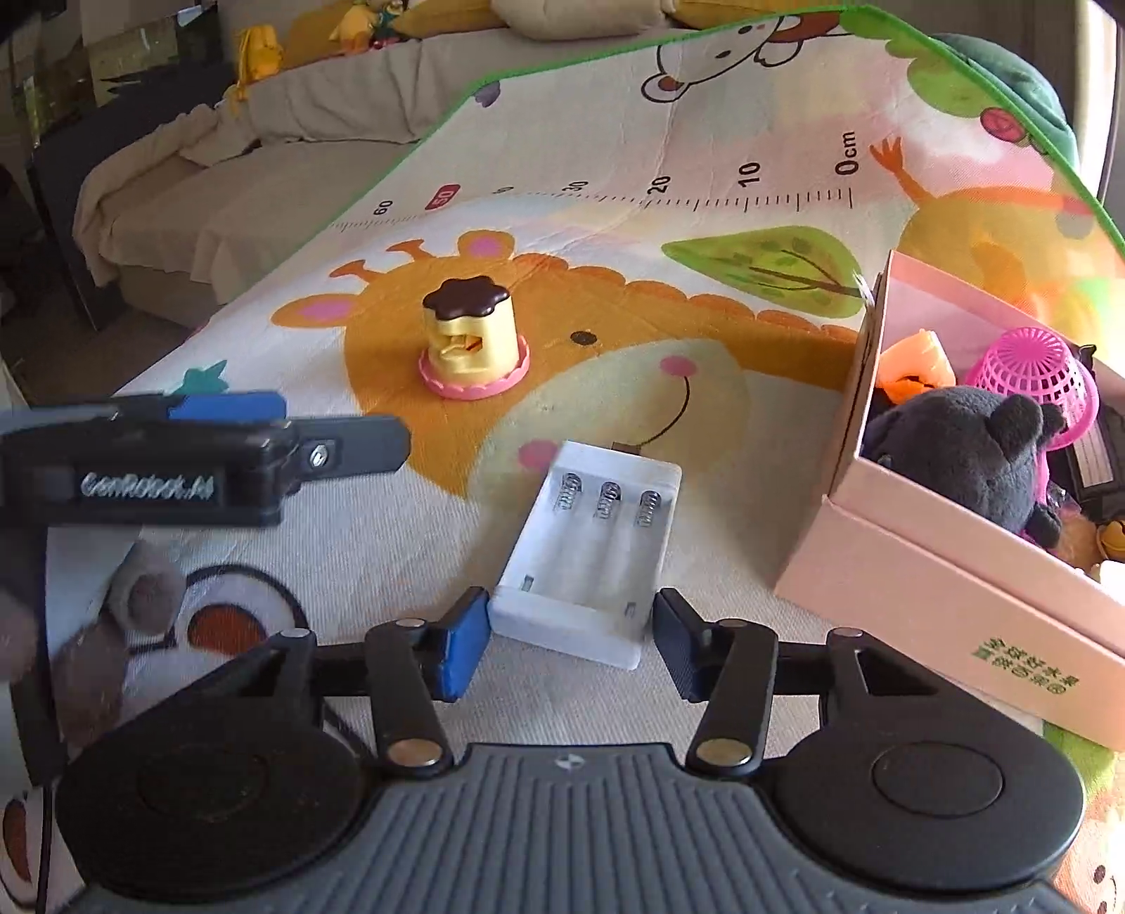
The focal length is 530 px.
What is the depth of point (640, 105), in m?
0.519
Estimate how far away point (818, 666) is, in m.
0.083
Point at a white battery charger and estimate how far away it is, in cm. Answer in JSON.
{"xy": [576, 588], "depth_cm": 14.2}
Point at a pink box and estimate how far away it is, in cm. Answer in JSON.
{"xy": [892, 560], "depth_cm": 13.1}
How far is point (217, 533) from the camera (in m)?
0.190
